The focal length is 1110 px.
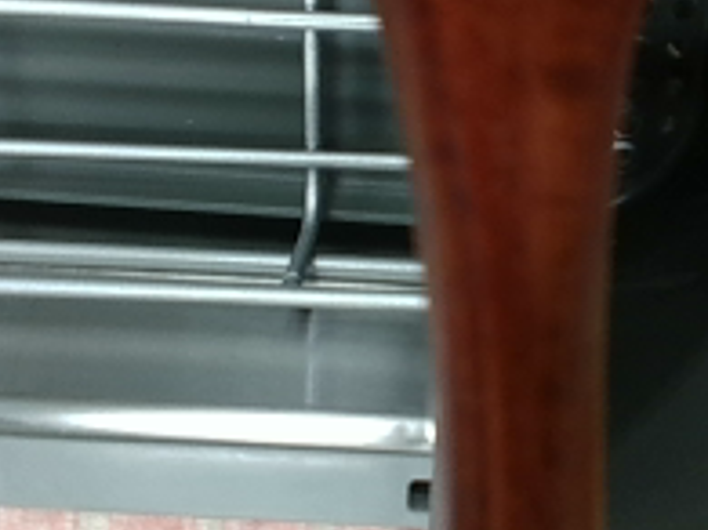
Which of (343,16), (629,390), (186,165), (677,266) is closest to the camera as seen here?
(629,390)

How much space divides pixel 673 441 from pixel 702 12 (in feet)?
0.304

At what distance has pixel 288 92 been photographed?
0.248 metres

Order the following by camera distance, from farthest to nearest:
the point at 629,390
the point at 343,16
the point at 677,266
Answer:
1. the point at 343,16
2. the point at 677,266
3. the point at 629,390

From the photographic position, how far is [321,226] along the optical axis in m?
0.249

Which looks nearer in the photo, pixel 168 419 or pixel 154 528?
pixel 168 419

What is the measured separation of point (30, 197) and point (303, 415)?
10.8 cm

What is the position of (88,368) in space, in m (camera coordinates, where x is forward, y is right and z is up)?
(0.199, -0.046, -0.018)

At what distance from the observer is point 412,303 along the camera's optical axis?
216 millimetres

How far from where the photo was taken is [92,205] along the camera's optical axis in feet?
0.851

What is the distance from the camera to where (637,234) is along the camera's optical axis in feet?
0.717

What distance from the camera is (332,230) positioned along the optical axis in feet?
0.816

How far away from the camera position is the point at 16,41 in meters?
0.251

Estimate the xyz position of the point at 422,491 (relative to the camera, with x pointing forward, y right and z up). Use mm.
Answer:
(189, 12, -38)

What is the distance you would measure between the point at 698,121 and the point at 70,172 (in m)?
0.140

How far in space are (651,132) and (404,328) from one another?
0.216 feet

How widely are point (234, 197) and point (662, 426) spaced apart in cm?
12.3

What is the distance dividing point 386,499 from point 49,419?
5.7cm

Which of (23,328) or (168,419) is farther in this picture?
(23,328)

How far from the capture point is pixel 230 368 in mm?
200

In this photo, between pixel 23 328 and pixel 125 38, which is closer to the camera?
pixel 23 328

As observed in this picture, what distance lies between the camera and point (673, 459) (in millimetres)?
158

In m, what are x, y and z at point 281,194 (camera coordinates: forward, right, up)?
(0.254, -0.017, 0.016)
